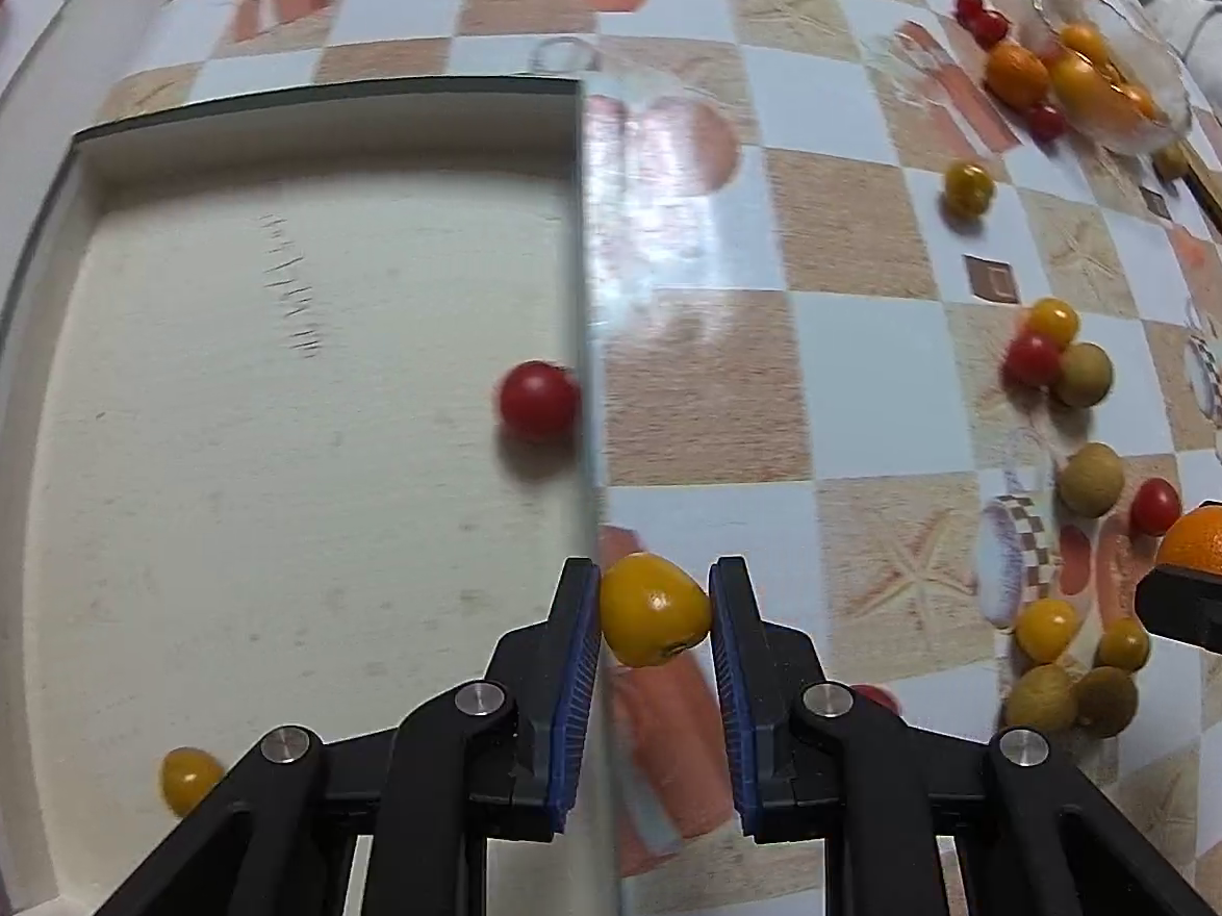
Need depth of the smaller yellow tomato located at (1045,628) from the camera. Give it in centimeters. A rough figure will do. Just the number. 17
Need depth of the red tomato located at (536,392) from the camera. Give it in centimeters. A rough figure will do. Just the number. 17
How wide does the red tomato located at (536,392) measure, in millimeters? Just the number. 22
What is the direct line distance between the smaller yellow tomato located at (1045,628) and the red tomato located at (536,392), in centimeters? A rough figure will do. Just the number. 18
